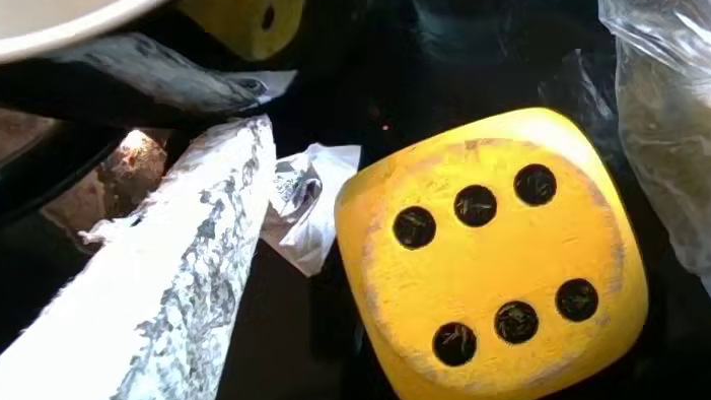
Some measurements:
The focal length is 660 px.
(1) Say the depth of the surface at <485, 84>.
Solution: 0.181 m.
(2) What's the depth to the surface at <321, 374>?
Solution: 0.174 m.
(3) Is it more than 0.1 m from the camera to the surface at <469, 14>? (yes/no)
Solution: Yes.
(4) What's nearer the camera in this picture, the surface at <409, 116> or the surface at <702, 198>?
Solution: The surface at <702, 198>.
